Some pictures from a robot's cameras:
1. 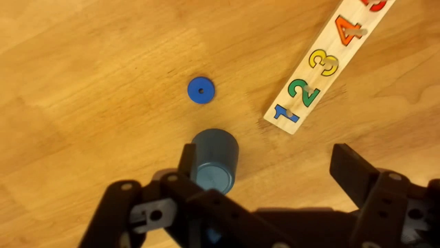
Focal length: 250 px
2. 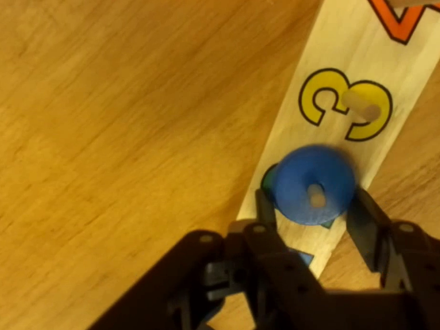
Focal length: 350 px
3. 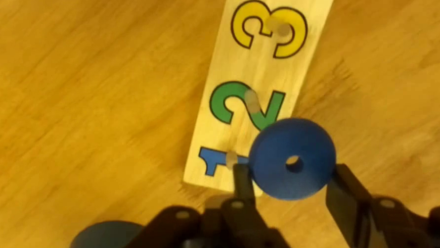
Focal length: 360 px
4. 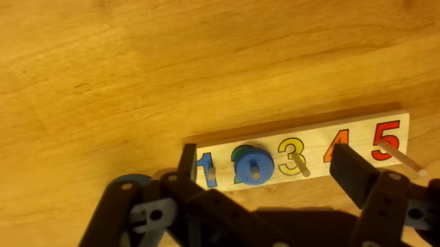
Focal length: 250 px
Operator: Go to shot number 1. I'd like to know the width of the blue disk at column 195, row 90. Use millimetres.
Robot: 39 mm, roughly.
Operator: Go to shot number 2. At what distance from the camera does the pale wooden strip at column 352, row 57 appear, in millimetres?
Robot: Close to 156 mm.
